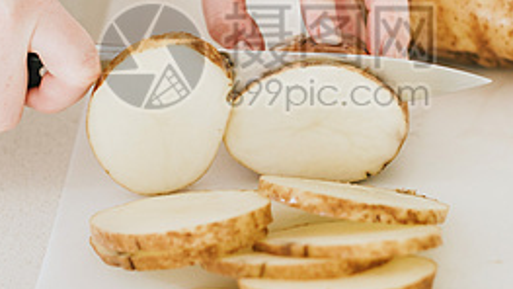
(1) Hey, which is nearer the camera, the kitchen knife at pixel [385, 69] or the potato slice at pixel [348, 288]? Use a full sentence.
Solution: Between the potato slice at pixel [348, 288] and the kitchen knife at pixel [385, 69], the nearer to the camera turns out to be the potato slice.
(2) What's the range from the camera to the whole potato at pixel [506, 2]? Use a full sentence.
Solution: The z-distance from the camera to the whole potato at pixel [506, 2] is 735 mm.
